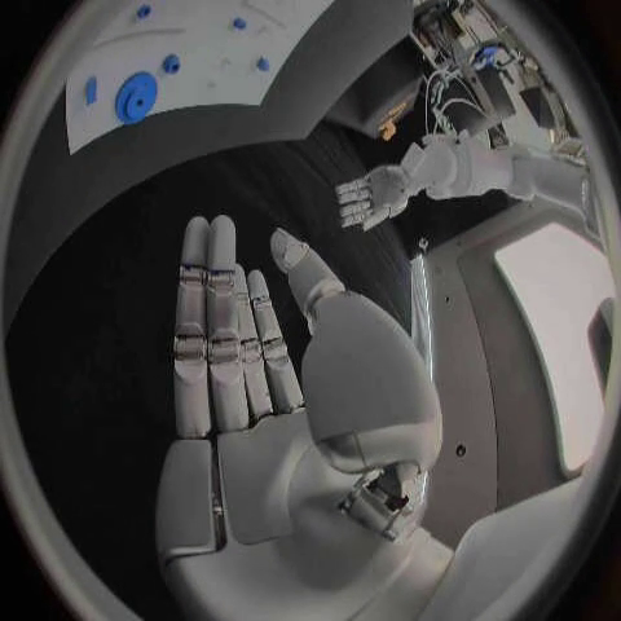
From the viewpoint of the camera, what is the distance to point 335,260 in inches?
42.47

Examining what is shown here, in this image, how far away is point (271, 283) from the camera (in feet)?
2.318

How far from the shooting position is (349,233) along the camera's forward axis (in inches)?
51.98

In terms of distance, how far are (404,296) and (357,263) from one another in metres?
0.941

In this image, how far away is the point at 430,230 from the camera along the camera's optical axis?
2128 millimetres

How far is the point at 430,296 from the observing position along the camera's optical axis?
1852 millimetres

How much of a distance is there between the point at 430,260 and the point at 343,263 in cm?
195.9

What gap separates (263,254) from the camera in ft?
2.386

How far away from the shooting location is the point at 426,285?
6.536 ft

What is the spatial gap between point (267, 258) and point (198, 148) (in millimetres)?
473

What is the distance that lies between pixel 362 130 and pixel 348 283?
99.1cm

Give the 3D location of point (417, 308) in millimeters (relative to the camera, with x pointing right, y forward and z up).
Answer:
(1364, 1881, 10)

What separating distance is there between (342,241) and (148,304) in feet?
3.804

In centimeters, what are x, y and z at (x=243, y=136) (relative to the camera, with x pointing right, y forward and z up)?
(-16.5, 36.2, 37.0)

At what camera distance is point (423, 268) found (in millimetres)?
2215

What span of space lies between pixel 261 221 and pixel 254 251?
152 millimetres

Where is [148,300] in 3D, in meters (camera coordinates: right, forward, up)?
(-0.384, 0.322, 0.017)

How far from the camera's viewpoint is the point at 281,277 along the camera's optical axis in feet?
2.478
